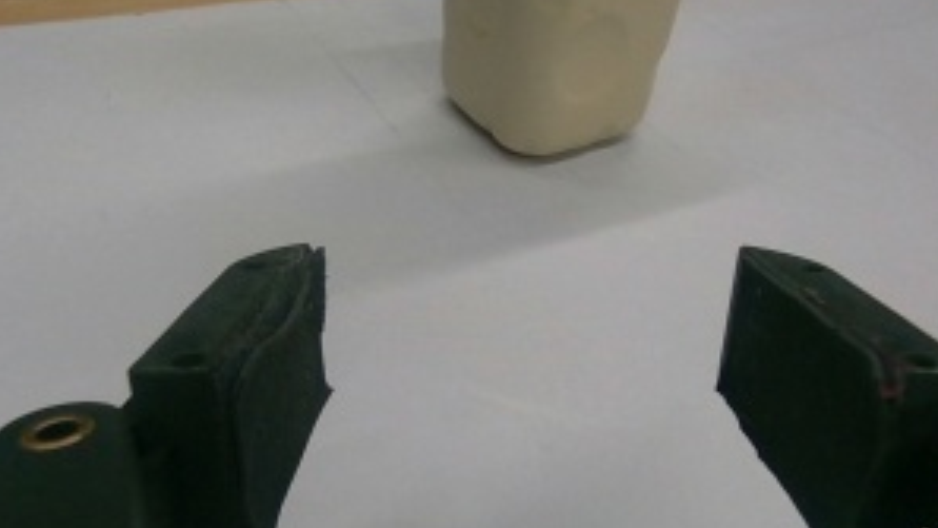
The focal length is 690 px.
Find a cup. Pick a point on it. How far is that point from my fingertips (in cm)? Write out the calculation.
Where the fingertips would meet: pixel (520, 308), depth ≈ 10.8 cm
Cup: pixel (563, 45), depth ≈ 26.5 cm
Forward = object depth − fingertip depth = 26.5 − 10.8 = 15.7 cm
Right of the fingertips ≈ 2.4 cm
Down from the fingertips ≈ -10.9 cm
Distance = √(forward² + right² + down²) = √(15.7² + 2.4² + (-10.9)²) = 19.3 cm
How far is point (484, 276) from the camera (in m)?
0.256
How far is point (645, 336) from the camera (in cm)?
24.3
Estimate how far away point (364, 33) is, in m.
0.380
